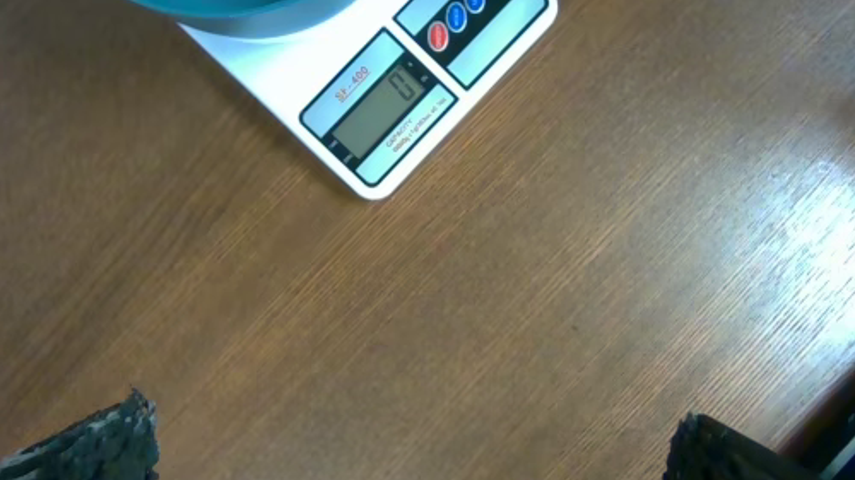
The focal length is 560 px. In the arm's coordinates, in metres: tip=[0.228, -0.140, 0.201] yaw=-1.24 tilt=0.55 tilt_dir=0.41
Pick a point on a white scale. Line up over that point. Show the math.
White scale: at (373, 81)
Going straight down, the gripper lands at: (437, 339)
Error right in the picture ≈ -0.034 m
Error up in the picture ≈ 0.138 m
Picture right, in the arm's axes = (cos(yaw), sin(yaw)) = (cos(-1.24), sin(-1.24)) = (0.325, -0.946)
Picture up, in the arm's axes = (-sin(yaw), cos(yaw)) = (0.946, 0.325)
Move = error right * picture right + error up * picture up = -0.034 * (0.325, -0.946) + 0.138 * (0.946, 0.325) = (0.119, 0.077) m
New position = tip + move = (0.228, -0.140) + (0.119, 0.077) = (0.347, -0.063) m
Length of the move = sqrt(0.119^2 + 0.077^2) = 0.142 m
Already lined up (within 0.02 m)? 0.142 >= 0.02, so no
